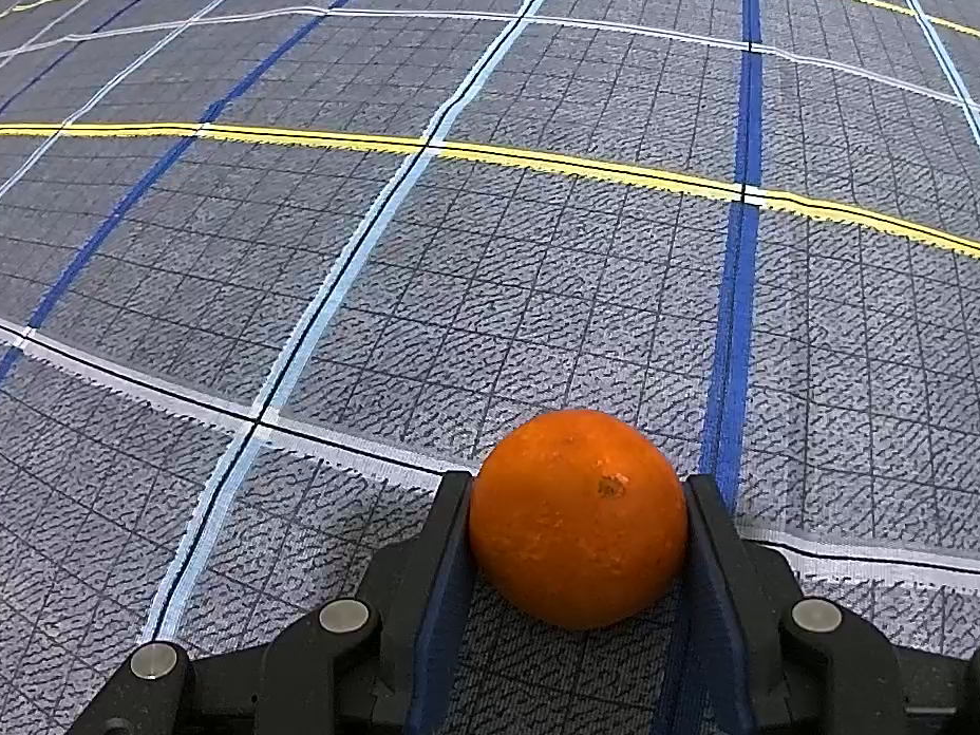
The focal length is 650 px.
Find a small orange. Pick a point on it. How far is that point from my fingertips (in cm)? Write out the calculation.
Where the fingertips would meet: pixel (581, 506), depth ~ 12.9 cm
Small orange: pixel (578, 509), depth ~ 9.8 cm
Forward = object depth - fingertip depth = 9.8 - 12.9 = -3.1 cm
Right of the fingertips ~ -0.1 cm
Down from the fingertips ~ -0.8 cm
Distance = sqrt(forward**2 + right**2 + down**2) = sqrt((-3.1)**2 + (-0.1)**2 + (-0.8)**2) = 3.2 cm
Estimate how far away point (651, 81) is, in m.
0.235
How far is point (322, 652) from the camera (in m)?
0.069
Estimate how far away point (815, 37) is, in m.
0.271
